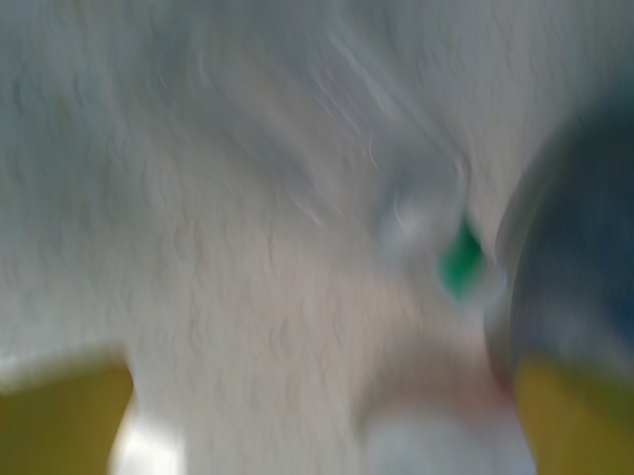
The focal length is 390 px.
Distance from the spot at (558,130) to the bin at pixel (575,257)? 0.087 m
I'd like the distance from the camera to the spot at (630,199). 0.198 m
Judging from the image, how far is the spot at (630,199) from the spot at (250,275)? 0.197 m
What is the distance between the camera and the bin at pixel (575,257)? 0.196 m
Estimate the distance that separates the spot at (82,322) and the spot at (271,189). 0.081 m
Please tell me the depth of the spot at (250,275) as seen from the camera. 0.157 m
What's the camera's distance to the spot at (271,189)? 0.153 m
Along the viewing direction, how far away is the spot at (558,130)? 0.235 m
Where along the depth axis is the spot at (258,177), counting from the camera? 0.149 m
